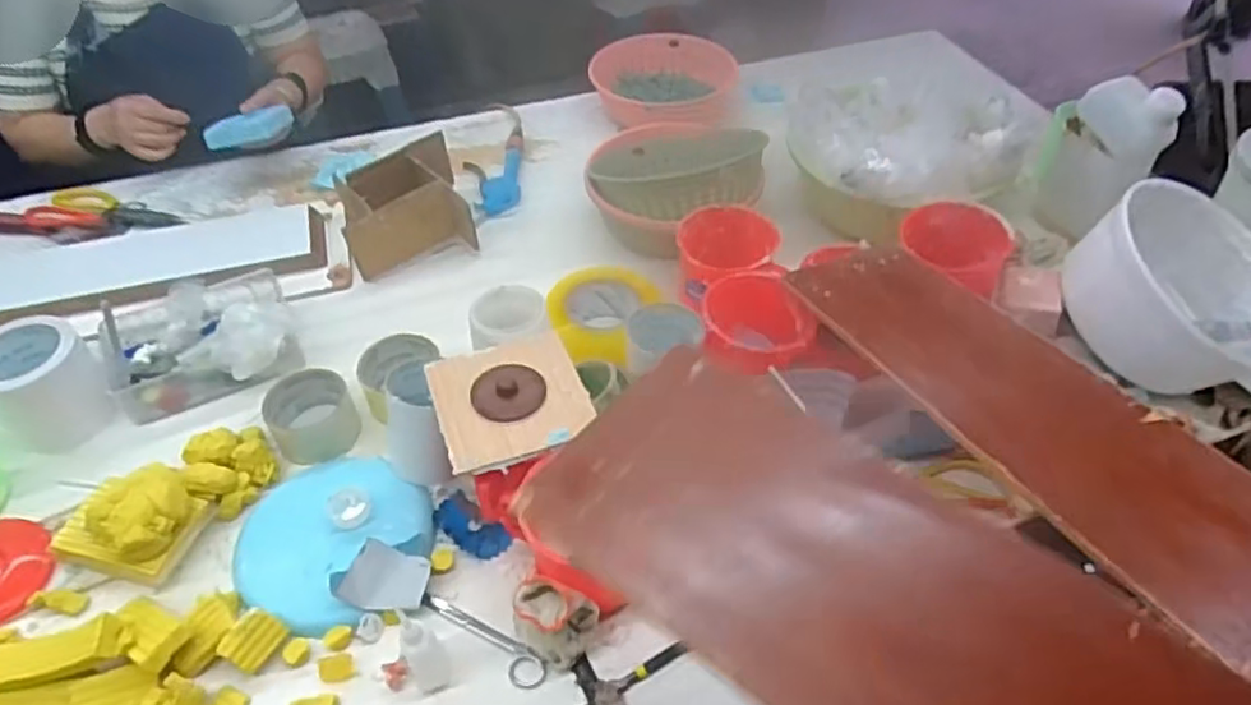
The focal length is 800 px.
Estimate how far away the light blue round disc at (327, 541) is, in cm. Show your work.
Edge pixels: (245, 603), (391, 465)
True size ≈ 19.3 cm
Apparent size = sqrt((391 - 245)^2 + (603 - 465)^2) = 201 px
Distance = focal length * true size / apparent size = 800 * 19.3 / 201 = 76.8 cm
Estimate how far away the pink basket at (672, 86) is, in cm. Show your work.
Edge pixels: (589, 80), (740, 72)
True size ≈ 24.8 cm
Apparent size = sqrt((740 - 589)^2 + (80 - 72)^2) = 151 px
Distance = focal length * true size / apparent size = 800 * 24.8 / 151 = 131.4 cm
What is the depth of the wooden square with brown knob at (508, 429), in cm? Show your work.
Edge pixels: (440, 431), (588, 392)
True size ≈ 14.4 cm
Apparent size = sqrt((588 - 440)^2 + (431 - 392)^2) = 153 px
Distance = focal length * true size / apparent size = 800 * 14.4 / 153 = 75.3 cm
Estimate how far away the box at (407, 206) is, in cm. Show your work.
Edge pixels: (346, 243), (468, 204)
True size ≈ 17.2 cm
Apparent size = sqrt((468 - 346)^2 + (243 - 204)^2) = 128 px
Distance = focal length * true size / apparent size = 800 * 17.2 / 128 = 107.5 cm
